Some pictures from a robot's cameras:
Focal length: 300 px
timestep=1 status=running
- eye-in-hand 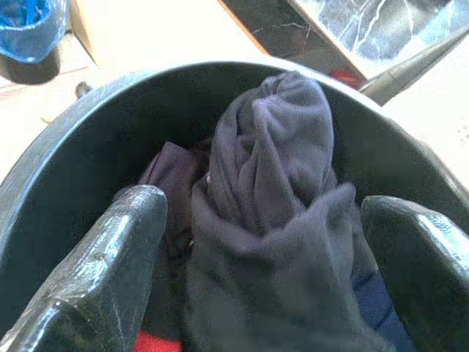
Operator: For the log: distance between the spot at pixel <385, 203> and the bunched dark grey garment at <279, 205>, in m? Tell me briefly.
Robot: My estimate is 0.073 metres.
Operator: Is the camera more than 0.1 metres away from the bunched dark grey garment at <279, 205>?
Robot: Yes
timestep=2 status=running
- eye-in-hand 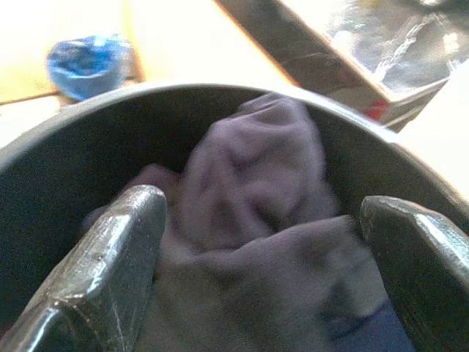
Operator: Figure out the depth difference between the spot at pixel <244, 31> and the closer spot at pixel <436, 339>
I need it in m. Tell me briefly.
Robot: 0.425 metres farther.
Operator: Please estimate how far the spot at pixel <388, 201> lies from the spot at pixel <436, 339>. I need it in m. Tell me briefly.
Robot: Roughly 0.037 metres.
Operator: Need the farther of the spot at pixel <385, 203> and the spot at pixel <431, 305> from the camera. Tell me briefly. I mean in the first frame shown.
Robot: The spot at pixel <385, 203> lies farther out.
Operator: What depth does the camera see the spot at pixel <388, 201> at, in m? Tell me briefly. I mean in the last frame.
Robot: Looks like 0.089 metres.
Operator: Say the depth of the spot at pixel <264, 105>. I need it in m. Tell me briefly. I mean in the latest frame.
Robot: That's 0.199 metres.
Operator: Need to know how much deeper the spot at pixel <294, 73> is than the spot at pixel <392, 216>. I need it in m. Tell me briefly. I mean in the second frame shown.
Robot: by 0.343 metres
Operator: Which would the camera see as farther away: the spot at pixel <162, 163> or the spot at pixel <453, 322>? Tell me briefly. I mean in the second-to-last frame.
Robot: The spot at pixel <162, 163> is the farther one.
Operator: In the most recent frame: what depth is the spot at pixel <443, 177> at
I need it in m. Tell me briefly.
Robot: It's 0.178 metres away.
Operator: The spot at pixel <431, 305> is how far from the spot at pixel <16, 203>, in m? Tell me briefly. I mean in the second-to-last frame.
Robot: They're about 0.140 metres apart.
